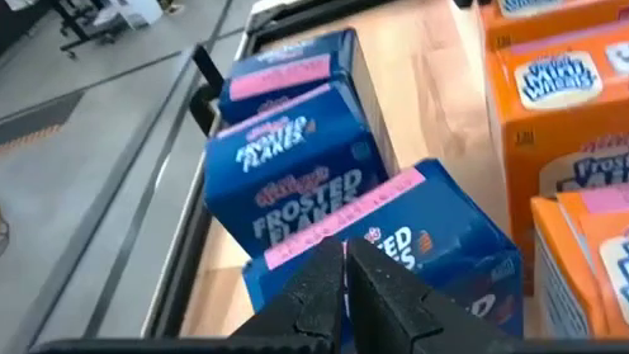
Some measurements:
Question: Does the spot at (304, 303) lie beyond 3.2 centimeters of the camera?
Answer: Yes.

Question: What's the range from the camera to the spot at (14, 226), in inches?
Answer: 89.2 inches.

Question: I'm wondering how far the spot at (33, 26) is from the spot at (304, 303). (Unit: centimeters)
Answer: 655.4 centimeters.

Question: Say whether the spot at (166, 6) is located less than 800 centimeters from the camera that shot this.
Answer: Yes.

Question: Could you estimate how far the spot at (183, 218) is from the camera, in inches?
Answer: 15.7 inches.

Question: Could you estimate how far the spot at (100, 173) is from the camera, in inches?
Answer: 90.6 inches.

